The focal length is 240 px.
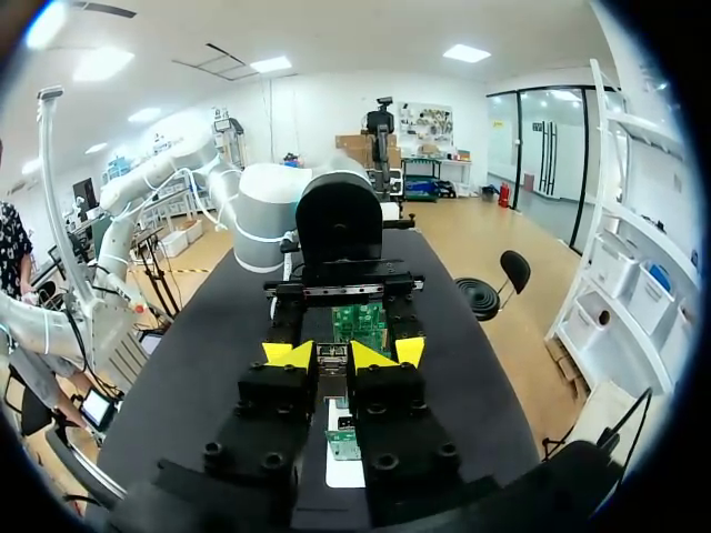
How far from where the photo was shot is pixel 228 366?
1.153ft

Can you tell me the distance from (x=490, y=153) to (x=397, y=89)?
2238 millimetres

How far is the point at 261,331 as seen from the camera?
0.433 meters

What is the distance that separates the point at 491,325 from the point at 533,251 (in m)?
1.515

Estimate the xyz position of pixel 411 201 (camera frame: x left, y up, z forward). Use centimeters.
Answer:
(-116.2, 94.3, 365.6)

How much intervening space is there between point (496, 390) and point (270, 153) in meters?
4.331

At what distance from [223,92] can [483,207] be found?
5123 mm

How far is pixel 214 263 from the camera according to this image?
2315 mm

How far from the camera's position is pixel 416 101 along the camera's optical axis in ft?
10.834

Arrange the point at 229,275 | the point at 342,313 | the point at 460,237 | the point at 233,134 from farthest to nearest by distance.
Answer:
the point at 233,134, the point at 460,237, the point at 229,275, the point at 342,313

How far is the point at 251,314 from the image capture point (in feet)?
1.566

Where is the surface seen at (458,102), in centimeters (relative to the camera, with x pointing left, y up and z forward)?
(-218.4, 291.0, 323.9)

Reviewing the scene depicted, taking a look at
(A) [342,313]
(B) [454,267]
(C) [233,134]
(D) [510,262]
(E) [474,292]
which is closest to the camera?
(A) [342,313]

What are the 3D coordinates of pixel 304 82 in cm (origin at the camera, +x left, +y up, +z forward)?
(61.3, 302.1, 315.1)

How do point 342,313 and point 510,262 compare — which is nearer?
point 342,313

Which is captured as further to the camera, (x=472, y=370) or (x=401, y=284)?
(x=472, y=370)

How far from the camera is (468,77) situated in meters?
2.914

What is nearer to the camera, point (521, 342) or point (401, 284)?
point (401, 284)

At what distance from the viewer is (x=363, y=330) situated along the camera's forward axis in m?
0.290

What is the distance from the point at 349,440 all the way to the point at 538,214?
428.3 centimetres

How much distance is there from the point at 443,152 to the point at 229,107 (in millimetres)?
4072

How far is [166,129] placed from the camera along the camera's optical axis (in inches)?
134.84

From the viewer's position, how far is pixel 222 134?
344.3 cm
